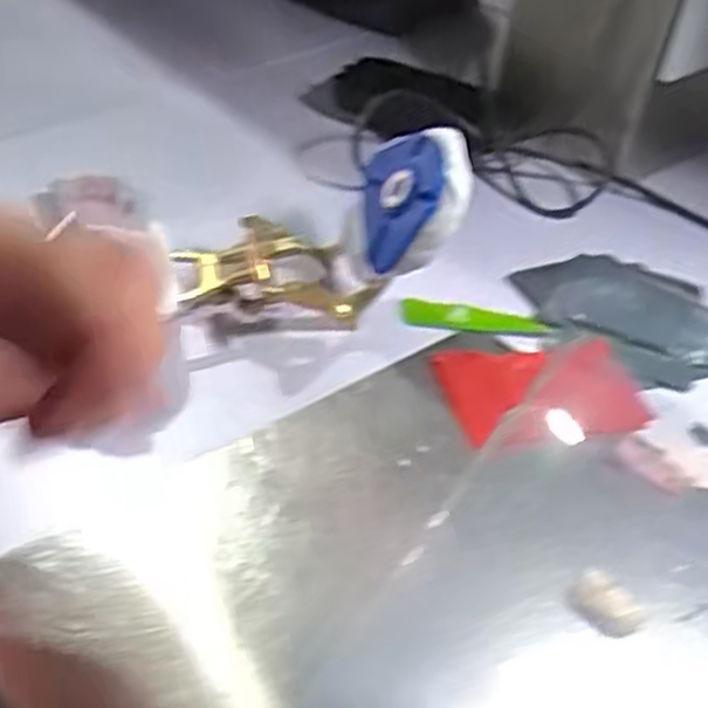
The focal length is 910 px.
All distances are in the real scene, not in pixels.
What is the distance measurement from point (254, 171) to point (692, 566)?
0.471m

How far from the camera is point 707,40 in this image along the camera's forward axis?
510 millimetres

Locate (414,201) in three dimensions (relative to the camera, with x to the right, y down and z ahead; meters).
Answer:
(0.026, -0.066, 0.411)

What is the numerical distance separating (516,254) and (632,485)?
0.163 m

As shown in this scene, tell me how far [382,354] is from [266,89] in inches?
11.32

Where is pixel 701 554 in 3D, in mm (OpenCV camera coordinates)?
(129, 75, 346)

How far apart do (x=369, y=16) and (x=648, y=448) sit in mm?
406

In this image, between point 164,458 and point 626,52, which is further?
point 626,52

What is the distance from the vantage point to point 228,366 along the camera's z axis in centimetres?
40.4

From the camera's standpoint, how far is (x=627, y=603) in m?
0.317

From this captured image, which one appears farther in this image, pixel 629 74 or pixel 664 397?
pixel 629 74

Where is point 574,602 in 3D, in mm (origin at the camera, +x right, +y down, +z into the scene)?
(77, 87, 319)

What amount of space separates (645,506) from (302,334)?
0.548 ft

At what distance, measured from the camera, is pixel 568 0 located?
1.746 ft

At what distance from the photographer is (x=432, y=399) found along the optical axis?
15.27 inches

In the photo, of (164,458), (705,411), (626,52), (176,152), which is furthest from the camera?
(176,152)

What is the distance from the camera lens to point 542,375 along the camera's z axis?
40.5 centimetres

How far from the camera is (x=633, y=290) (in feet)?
1.573

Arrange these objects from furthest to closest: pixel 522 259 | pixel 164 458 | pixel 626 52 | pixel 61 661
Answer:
pixel 626 52 → pixel 522 259 → pixel 164 458 → pixel 61 661

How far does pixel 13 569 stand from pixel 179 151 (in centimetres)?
44.1

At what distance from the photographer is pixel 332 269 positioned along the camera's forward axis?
0.465 meters

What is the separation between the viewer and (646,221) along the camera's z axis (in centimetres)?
52.5

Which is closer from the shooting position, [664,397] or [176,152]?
[664,397]
